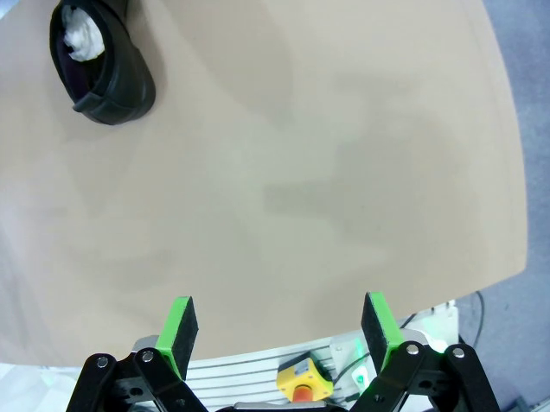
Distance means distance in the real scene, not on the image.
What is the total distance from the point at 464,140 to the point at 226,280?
31.2 cm

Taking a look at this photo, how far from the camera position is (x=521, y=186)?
0.978ft

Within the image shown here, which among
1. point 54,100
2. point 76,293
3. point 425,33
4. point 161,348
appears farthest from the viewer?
point 76,293

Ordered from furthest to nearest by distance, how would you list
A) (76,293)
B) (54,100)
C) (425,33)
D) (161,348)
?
(76,293), (54,100), (425,33), (161,348)

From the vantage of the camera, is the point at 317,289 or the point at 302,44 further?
the point at 317,289

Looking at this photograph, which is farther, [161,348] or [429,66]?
[429,66]

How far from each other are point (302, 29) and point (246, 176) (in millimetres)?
162

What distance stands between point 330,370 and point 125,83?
1.822ft

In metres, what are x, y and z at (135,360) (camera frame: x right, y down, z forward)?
(-0.042, 0.046, 0.080)

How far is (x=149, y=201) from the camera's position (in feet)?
1.096

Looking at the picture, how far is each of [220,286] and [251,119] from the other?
0.191 m

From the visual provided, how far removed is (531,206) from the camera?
45.60 inches

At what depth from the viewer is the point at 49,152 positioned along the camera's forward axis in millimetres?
328

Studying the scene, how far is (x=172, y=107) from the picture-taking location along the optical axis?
0.307 metres

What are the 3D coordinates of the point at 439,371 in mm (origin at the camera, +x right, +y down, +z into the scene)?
(53, 53, 80)

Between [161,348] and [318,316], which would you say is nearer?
[161,348]

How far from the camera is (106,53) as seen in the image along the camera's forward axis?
8.54 inches

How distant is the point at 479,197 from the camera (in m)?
0.307

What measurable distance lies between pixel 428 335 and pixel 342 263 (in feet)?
0.976

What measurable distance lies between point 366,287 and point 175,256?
0.223 meters

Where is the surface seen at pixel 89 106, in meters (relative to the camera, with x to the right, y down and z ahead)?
(-0.154, -0.084, 0.221)

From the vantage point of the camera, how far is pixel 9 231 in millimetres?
364

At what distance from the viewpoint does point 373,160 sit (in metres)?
0.307
